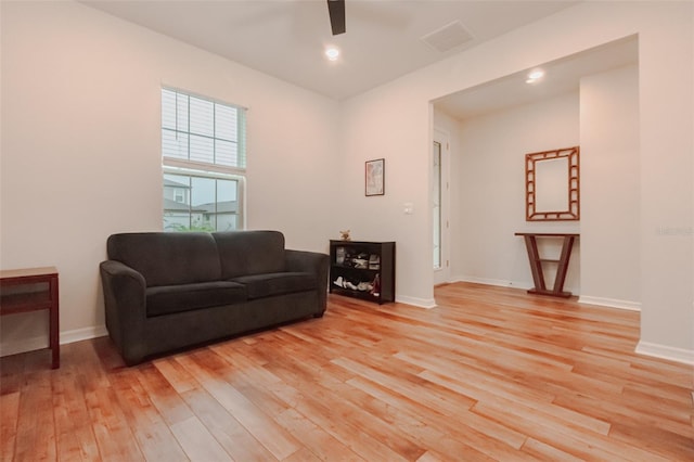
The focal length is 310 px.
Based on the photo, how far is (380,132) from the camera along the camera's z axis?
169 inches

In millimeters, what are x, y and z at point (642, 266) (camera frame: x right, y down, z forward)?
(2252, 269, 2379)

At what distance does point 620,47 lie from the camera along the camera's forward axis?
10.7 ft

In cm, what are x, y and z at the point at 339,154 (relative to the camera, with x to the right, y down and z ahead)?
(-11, -119, 484)

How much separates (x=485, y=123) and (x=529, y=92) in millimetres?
988

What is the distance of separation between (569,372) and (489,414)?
881mm

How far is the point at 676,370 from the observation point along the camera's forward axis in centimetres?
210

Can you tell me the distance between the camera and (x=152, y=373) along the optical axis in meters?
2.08

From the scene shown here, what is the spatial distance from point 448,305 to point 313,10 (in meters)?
3.46

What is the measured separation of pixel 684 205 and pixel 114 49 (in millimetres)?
4789

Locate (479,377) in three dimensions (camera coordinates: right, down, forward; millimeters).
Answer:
(856, 947, 2012)

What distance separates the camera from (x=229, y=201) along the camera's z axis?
12.2 ft

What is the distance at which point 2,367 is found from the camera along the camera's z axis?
7.16ft

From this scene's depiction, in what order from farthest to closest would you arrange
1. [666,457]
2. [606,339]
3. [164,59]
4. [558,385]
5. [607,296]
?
[607,296], [164,59], [606,339], [558,385], [666,457]

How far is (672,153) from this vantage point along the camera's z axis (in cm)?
226

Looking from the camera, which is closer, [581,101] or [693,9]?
[693,9]

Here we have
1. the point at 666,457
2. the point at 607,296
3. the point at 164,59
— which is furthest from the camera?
the point at 607,296

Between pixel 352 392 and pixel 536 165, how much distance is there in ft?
14.9

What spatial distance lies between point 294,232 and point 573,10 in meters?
3.66

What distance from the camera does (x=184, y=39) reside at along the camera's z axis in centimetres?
323

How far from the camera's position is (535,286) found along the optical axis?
4586 mm

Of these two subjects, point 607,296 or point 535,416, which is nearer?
point 535,416

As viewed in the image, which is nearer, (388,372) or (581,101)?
(388,372)
